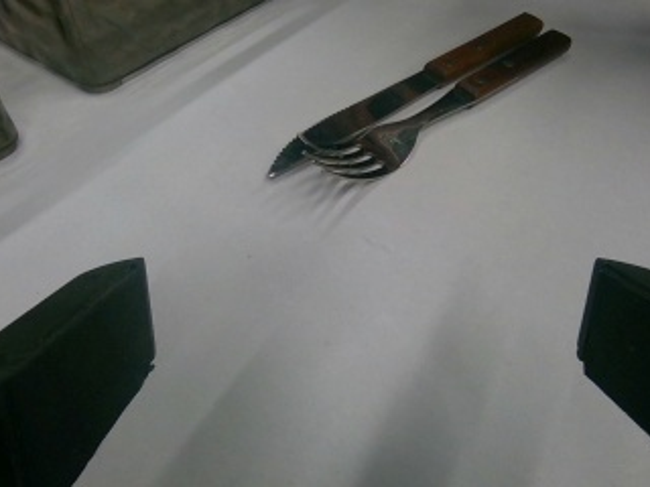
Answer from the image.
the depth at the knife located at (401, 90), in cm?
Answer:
20.9 centimetres.
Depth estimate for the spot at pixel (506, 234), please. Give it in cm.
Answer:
16.9 centimetres.
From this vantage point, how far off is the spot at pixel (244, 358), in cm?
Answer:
12.8 centimetres.
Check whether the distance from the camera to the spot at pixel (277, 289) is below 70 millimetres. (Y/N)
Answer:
N.
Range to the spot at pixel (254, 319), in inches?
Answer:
5.3 inches.
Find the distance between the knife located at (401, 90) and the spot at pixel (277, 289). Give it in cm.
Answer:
12.1 centimetres.
